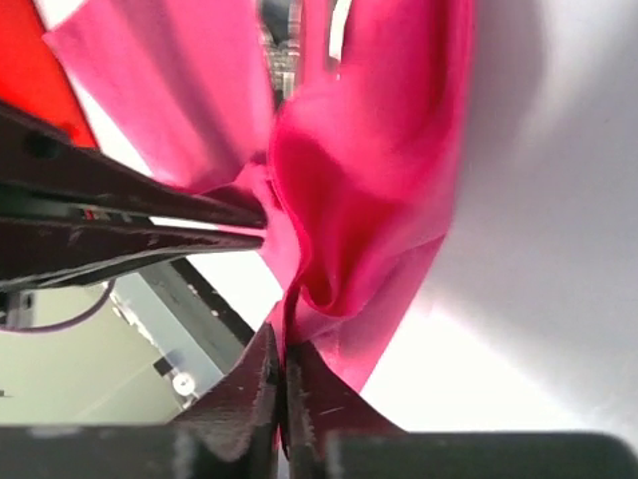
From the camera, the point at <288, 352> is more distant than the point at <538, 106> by 28 mm.
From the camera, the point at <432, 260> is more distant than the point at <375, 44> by 30 mm.
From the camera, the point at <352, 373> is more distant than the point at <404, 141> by 65 mm.
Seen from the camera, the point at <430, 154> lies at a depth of 108 mm.
